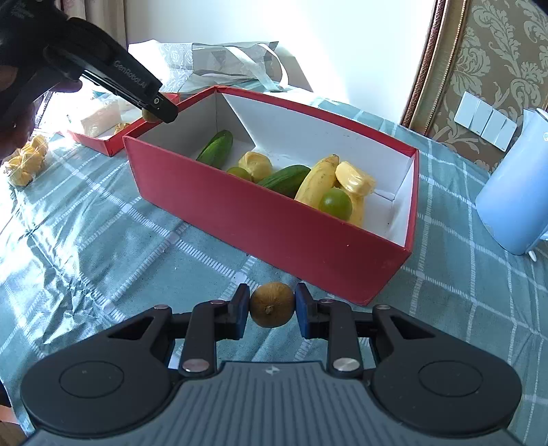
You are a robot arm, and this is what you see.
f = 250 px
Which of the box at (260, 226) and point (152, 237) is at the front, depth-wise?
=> the box at (260, 226)
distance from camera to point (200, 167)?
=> approx. 209 mm
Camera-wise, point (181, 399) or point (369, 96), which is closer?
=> point (181, 399)
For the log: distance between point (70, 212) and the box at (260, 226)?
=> approx. 289 mm
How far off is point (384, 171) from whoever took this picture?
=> approx. 312 mm
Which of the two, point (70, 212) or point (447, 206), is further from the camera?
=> point (447, 206)
